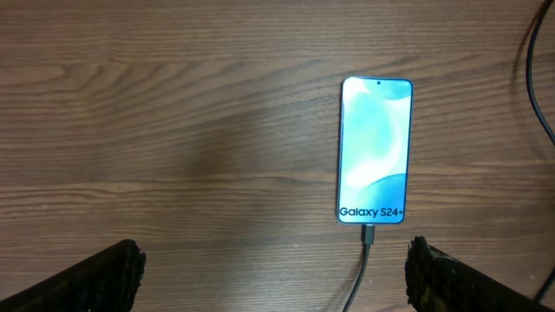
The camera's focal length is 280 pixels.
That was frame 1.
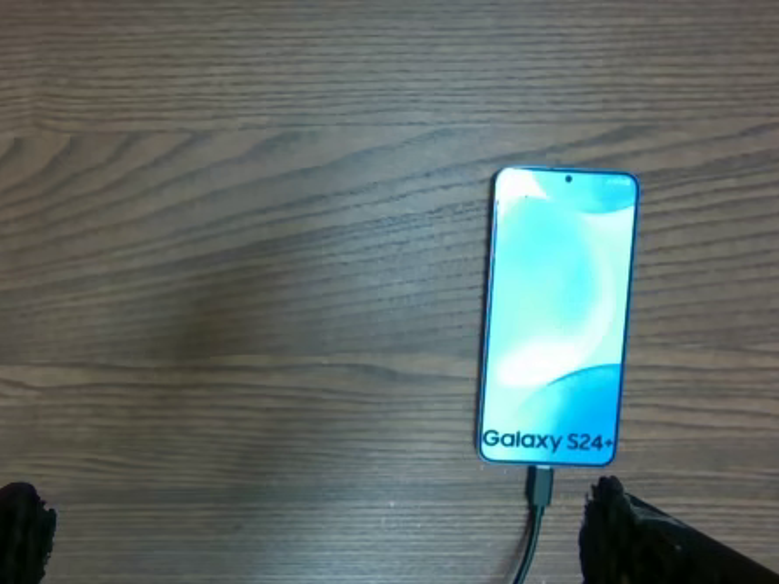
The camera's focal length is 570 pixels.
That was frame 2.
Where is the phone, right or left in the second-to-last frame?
Right
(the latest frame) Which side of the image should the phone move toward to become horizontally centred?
Left
